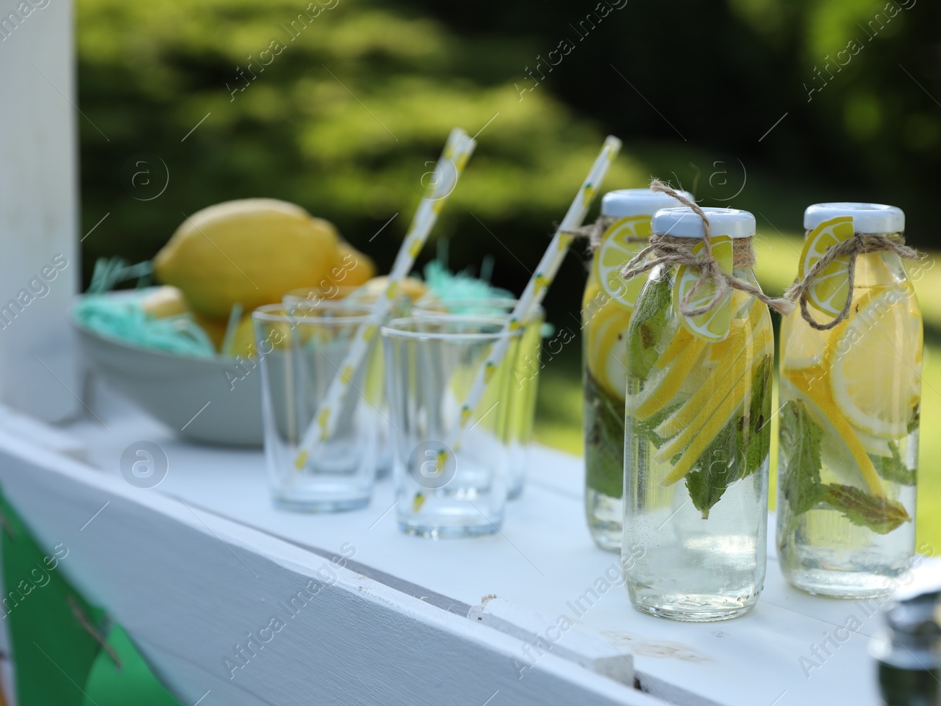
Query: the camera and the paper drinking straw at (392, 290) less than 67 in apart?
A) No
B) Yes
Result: B
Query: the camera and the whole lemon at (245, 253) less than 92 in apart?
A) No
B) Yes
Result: B
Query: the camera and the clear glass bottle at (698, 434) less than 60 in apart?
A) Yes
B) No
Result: A
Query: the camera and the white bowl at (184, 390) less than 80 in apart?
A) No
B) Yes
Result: B
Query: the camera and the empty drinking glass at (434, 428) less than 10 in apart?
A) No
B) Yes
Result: A
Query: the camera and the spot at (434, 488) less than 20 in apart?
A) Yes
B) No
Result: B
